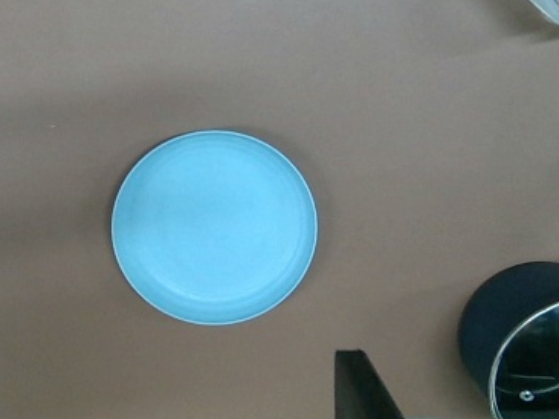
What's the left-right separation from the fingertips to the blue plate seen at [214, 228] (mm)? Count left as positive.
-27
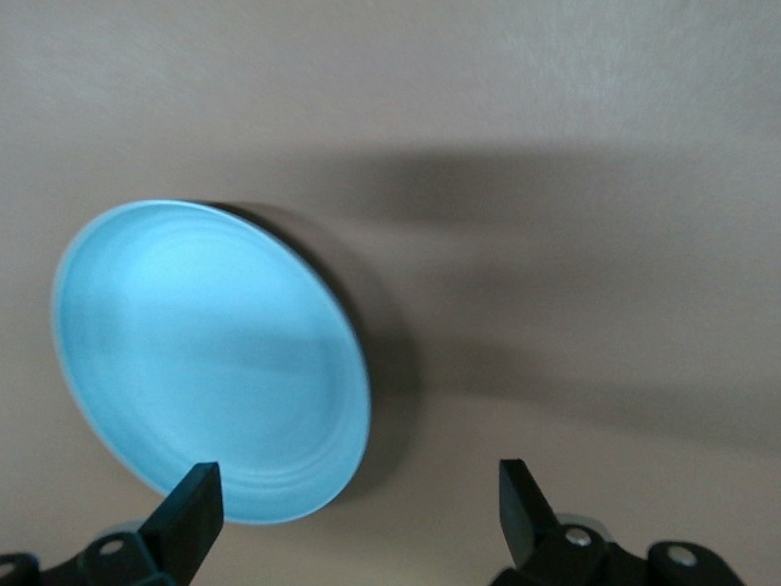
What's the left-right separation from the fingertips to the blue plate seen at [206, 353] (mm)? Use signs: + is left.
100
